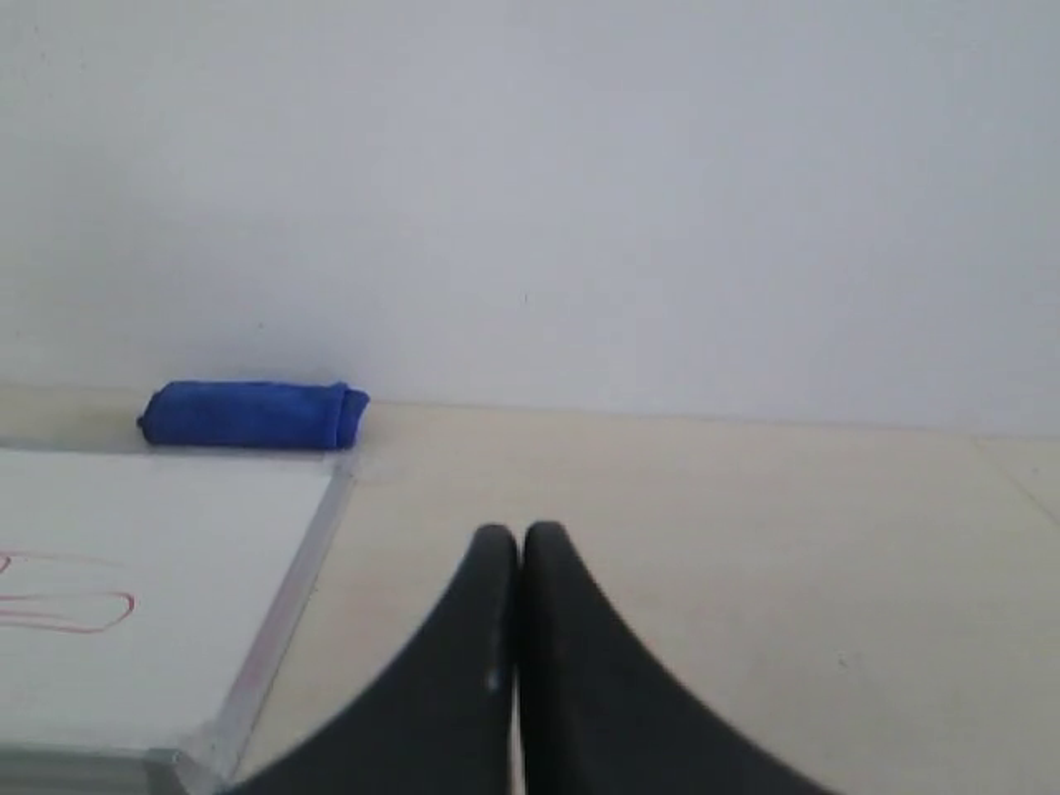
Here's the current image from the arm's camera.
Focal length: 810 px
Guess the length of the blue cloth.
My estimate is 15.8 cm.
Can you measure the whiteboard located at (149,567) to the blue cloth located at (262,414)?
That's roughly 15.6 cm.
What is the depth value of the whiteboard?
47.9 cm from the camera.
